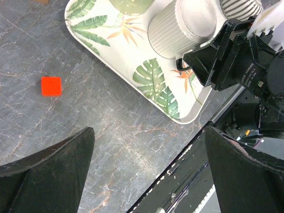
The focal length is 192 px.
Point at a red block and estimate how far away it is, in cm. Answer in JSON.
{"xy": [51, 86], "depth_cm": 26.9}
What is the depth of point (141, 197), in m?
0.35
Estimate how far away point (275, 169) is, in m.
0.07
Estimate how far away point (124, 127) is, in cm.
34.3
